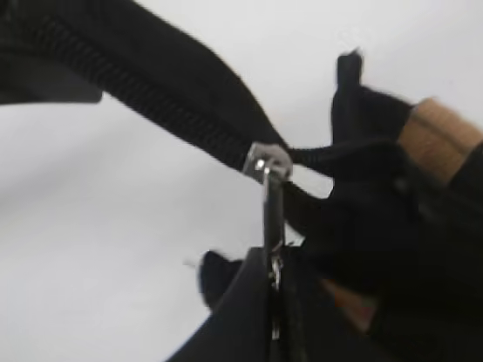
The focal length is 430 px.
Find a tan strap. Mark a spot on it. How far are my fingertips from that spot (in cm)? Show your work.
Where the fingertips would meet: pixel (277, 283), depth ≈ 12.1 cm
Tan strap: pixel (438, 140), depth ≈ 16.7 cm
Ahead = object depth - fingertip depth = 16.7 - 12.1 = 4.6 cm
Right of the fingertips ≈ 6.2 cm
Down from the fingertips ≈ -4.6 cm
Straight-line distance = sqrt(ahead^2 + right^2 + down^2) = sqrt(4.6^2 + 6.2^2 + (-4.6)^2) = 9.0 cm
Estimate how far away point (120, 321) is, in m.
0.291
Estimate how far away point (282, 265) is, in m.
0.104
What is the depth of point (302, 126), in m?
0.342
